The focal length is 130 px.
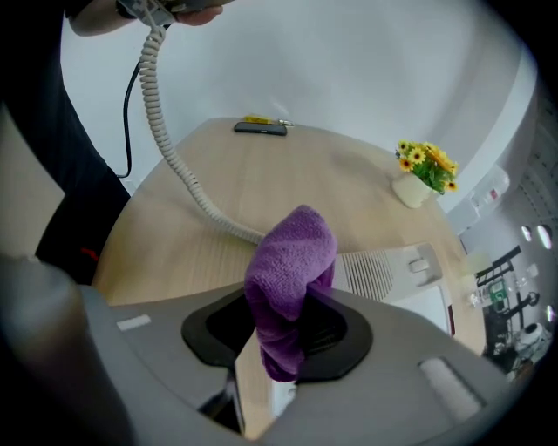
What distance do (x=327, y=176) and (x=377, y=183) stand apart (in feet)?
0.553

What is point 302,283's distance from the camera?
3.18 inches

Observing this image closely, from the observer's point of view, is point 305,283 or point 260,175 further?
point 260,175

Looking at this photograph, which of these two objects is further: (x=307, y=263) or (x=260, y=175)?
(x=260, y=175)

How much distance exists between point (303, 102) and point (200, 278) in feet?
2.104

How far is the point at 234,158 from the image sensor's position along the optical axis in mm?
268

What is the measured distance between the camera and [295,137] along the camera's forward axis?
0.387 meters

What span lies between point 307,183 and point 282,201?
0.076 m

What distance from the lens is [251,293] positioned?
77mm

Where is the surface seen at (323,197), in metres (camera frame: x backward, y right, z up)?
(-0.234, 0.081, 0.042)

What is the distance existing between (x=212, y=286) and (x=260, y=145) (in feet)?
1.095

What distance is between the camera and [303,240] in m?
0.095

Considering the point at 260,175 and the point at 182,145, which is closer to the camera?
the point at 260,175

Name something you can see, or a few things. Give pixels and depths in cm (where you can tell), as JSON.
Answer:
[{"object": "bunched purple terry cloth", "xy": [291, 270], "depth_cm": 8.1}, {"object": "beige coiled cord", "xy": [161, 131]}]

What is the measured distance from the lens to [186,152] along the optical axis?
26.6 cm

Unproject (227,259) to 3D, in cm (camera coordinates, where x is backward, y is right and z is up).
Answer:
(-14.4, -6.2, -4.6)

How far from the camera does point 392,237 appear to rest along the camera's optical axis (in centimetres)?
20.5

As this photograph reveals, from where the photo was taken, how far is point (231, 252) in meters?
0.150
